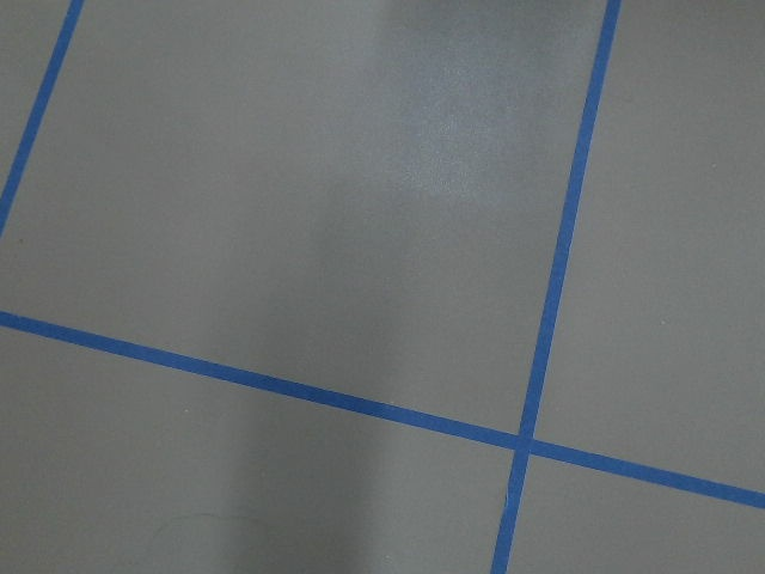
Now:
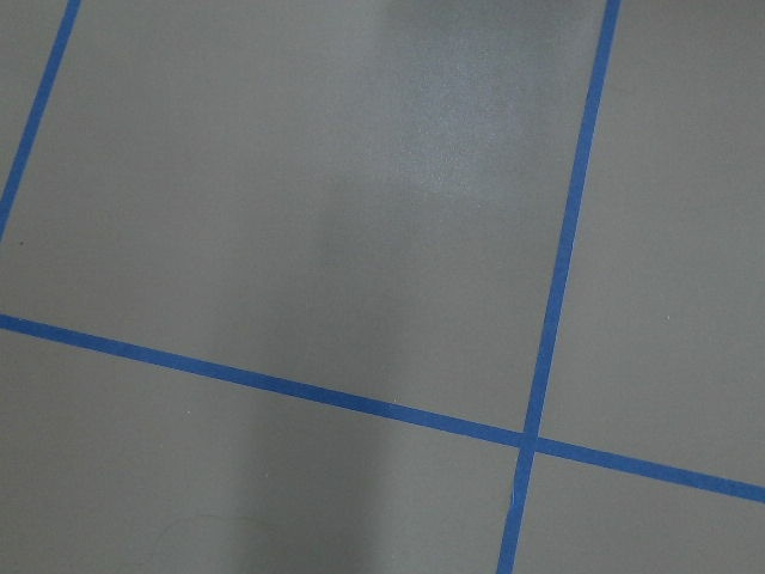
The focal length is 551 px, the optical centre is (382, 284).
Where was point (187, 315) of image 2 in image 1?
[186, 314]
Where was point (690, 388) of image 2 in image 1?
[683, 392]
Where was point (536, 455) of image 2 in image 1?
[531, 457]
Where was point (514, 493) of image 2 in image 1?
[509, 494]
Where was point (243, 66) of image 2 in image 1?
[245, 68]
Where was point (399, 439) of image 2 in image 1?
[396, 440]
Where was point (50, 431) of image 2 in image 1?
[48, 428]
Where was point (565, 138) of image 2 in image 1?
[564, 143]
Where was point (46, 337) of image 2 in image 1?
[45, 335]
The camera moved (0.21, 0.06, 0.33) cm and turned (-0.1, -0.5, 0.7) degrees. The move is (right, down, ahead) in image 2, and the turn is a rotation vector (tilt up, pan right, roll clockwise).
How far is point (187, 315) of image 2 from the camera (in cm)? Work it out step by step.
In image 1: (186, 314)
Lens distortion: small
Without the rotation = (186, 314) rotated by (0.1, 0.5, -0.7) degrees = (192, 315)
Parallax in x = 192 - 187 = 5 px, too small to triangulate
Estimated depth ≈ 38.9 cm
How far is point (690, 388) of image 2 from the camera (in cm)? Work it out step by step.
In image 1: (683, 392)
Lens distortion: small
Without the rotation = (683, 392) rotated by (0.1, 0.5, -0.7) degrees = (690, 388)
Parallax in x = 690 - 690 = 0 px, too small to triangulate
Estimated depth ≈ 38.1 cm
